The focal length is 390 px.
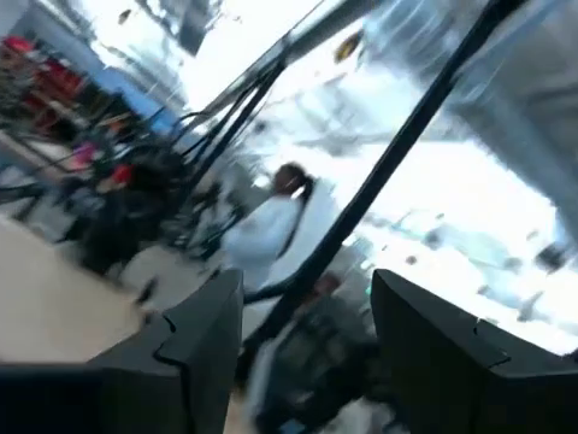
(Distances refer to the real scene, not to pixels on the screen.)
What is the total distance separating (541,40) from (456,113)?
2.707 ft

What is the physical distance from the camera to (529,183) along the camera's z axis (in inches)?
120.40

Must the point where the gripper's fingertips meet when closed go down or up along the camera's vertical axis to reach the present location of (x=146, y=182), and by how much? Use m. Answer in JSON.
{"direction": "up", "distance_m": 0.072}

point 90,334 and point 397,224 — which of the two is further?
point 397,224

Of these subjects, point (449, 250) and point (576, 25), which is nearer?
point (576, 25)

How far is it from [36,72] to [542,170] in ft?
14.98

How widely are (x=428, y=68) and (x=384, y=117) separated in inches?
24.08

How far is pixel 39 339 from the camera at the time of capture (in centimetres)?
23.3

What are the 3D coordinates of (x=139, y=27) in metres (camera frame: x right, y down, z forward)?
(-1.534, -1.937, 3.934)

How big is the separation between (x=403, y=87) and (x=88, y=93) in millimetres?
3016

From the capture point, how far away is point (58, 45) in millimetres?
3821

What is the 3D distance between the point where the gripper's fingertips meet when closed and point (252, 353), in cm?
74.9

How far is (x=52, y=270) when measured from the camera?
1.058ft

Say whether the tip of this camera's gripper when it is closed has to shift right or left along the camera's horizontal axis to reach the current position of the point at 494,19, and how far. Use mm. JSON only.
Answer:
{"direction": "right", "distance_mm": 469}

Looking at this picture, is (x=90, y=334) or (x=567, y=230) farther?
(x=567, y=230)

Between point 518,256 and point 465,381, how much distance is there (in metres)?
3.90

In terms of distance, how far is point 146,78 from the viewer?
393.1cm

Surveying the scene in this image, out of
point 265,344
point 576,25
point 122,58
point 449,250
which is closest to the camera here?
point 265,344

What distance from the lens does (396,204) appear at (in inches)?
143.60

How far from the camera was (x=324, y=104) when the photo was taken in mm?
3696

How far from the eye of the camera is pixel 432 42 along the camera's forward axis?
271.3cm

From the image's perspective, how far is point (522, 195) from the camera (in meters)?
3.38

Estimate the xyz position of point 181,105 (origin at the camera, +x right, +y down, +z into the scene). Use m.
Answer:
(-1.102, -1.135, 3.955)

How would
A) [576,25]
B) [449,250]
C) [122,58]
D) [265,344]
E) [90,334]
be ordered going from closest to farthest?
[90,334] → [265,344] → [576,25] → [449,250] → [122,58]

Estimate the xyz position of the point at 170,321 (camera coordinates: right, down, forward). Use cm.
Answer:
(-2.2, 1.9, 7.2)

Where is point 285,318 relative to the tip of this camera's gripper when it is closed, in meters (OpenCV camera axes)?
(-0.014, 0.191, 0.696)

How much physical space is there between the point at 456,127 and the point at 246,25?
6.877 feet
